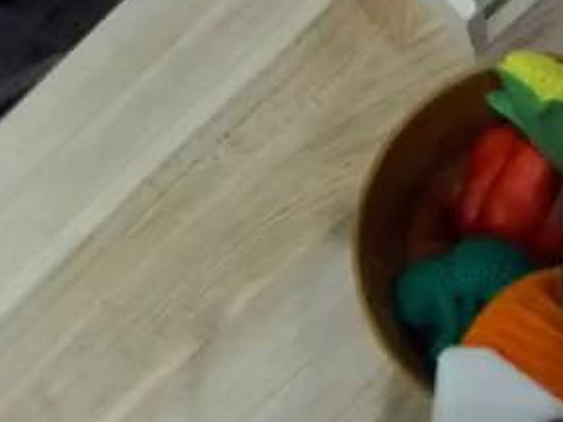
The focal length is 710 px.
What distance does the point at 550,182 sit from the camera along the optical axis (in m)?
0.283

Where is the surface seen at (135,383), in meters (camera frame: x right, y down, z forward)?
(-0.077, 0.094, 0.398)

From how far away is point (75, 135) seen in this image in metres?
0.432

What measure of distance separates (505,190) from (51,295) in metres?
0.262

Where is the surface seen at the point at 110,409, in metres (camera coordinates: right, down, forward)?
(-0.091, 0.108, 0.401)

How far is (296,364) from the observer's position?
37.0 cm

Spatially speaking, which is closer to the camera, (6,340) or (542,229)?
(542,229)

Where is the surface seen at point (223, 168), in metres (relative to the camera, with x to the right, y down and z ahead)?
(-0.030, -0.022, 0.399)

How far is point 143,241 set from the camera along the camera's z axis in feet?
1.341

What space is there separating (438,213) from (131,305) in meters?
0.179

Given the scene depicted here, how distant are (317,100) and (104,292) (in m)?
0.157

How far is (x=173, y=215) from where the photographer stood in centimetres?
40.5

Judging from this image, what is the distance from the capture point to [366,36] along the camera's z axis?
0.383m

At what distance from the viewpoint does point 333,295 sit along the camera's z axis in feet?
1.211

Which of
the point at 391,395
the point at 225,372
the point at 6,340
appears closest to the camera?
the point at 391,395

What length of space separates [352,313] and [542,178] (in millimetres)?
127

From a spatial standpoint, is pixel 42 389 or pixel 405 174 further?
pixel 42 389

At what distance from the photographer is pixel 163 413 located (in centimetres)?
39.0

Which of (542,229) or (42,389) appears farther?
(42,389)

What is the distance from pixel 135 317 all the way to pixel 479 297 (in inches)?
8.27

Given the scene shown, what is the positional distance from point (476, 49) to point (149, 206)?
0.194 metres

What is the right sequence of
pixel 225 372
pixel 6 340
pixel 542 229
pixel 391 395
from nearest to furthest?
1. pixel 542 229
2. pixel 391 395
3. pixel 225 372
4. pixel 6 340

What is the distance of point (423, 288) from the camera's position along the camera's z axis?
274 millimetres
